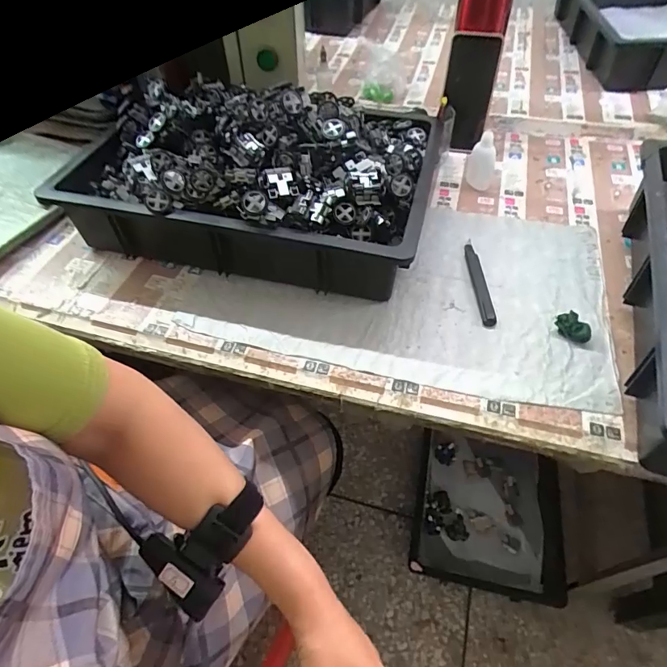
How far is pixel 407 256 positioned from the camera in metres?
0.47

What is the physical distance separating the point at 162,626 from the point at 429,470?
2.741ft

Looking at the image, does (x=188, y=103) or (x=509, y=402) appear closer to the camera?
(x=509, y=402)

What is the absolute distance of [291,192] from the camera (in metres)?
0.51

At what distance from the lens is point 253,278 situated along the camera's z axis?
56.4 cm

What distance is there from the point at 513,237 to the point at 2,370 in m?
0.57

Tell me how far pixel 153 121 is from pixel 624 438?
656 millimetres

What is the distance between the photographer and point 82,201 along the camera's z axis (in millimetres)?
527

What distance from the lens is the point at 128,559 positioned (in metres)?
0.41

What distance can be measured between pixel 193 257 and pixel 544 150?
1.912 feet

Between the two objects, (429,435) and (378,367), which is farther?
(429,435)

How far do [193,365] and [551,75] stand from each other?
0.87 meters

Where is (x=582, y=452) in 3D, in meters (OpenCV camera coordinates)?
(0.235, 0.112, 0.432)

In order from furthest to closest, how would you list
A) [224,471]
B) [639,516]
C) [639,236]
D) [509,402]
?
[639,516], [639,236], [509,402], [224,471]

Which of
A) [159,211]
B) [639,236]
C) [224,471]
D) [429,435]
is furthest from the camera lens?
[429,435]

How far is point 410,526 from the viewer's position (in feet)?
3.48

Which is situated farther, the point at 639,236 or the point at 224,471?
the point at 639,236

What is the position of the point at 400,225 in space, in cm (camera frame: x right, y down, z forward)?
(7.8, -12.7, 53.9)

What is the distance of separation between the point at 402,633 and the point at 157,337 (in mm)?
798

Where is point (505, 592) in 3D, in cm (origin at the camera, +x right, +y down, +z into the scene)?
(34.1, 51.2, 90.4)

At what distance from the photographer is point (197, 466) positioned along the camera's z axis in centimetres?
33.0

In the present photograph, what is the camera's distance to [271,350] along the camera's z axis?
502mm

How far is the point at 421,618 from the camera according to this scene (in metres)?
0.94
